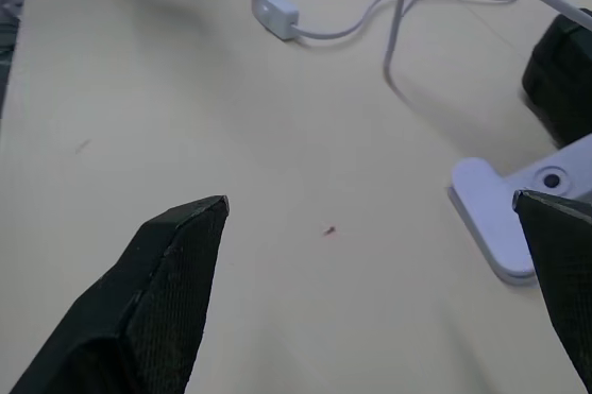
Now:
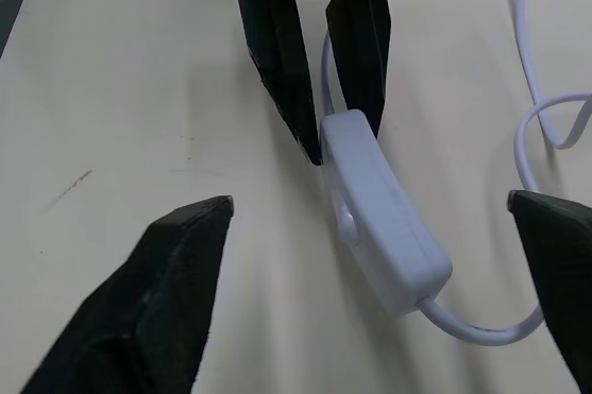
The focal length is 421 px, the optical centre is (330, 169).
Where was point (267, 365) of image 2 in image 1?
[227, 221]
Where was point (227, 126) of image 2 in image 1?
[171, 100]
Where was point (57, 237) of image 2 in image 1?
[60, 183]
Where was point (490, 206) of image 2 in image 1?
[368, 109]
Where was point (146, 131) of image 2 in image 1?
[111, 113]
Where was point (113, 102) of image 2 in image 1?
[83, 102]
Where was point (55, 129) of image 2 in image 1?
[44, 124]
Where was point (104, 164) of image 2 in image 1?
[85, 136]
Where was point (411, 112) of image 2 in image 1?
[301, 68]
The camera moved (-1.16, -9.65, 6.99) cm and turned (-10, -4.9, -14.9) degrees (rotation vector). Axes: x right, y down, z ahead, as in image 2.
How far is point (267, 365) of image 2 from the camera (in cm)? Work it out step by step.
Match in image 1: (227, 221)
Lens distortion: small
Without the rotation = (227, 221) rotated by (10, 4.9, 14.9) degrees = (264, 125)
Shift in y = 125 - 365 = -240 px
Pixels from centre = 125 - 169 = -44 px
Depth = (focal length × move down - pixels from centre × move ahead) / shift = (421 × (-9.65) - (-44) × 6.99) / (-240) = (-4062.65 - (-307.56)) / (-240) = -3755.09 / (-240) = 15.6 cm
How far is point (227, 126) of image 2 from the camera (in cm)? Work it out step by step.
Match in image 1: (171, 100)
Lens distortion: small
Without the rotation = (171, 100) rotated by (10, 4.9, 14.9) degrees = (236, -11)
Shift in y = -11 - 126 = -137 px
Pixels from centre = -11 - 169 = -180 px
Depth = (focal length × move down - pixels from centre × move ahead) / shift = (421 × (-9.65) - (-180) × 6.99) / (-137) = (-4062.65 - (-1258.2)) / (-137) = -2804.45 / (-137) = 20.5 cm
